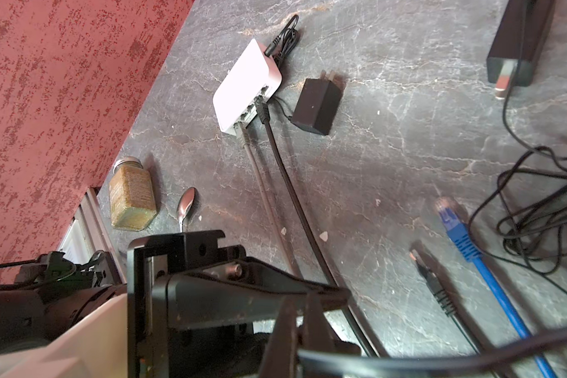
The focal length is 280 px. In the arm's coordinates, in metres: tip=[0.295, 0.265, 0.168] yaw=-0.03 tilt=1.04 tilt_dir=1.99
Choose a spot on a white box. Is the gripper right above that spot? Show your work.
White box: at (248, 86)
Spot straight below the gripper: (416, 298)
Gap right in the image: about -0.150 m
Gap up in the image: about 0.219 m
Image right, in the arm's axes = (cos(yaw), sin(yaw)) = (cos(-0.03), sin(-0.03)) = (1.000, -0.030)
Image up, in the arm's axes = (-sin(yaw), cos(yaw)) = (0.030, 1.000)
Move = gap right * image right + gap up * image up = -0.150 * (1.000, -0.030) + 0.219 * (0.030, 1.000) = (-0.143, 0.224) m
New position = tip + move = (0.295, 0.265) + (-0.143, 0.224) = (0.152, 0.489) m
Distance to move = sqrt((-0.143)^2 + 0.224^2) = 0.266 m
Lined up (within 0.02 m)? 0.266 >= 0.02, so no
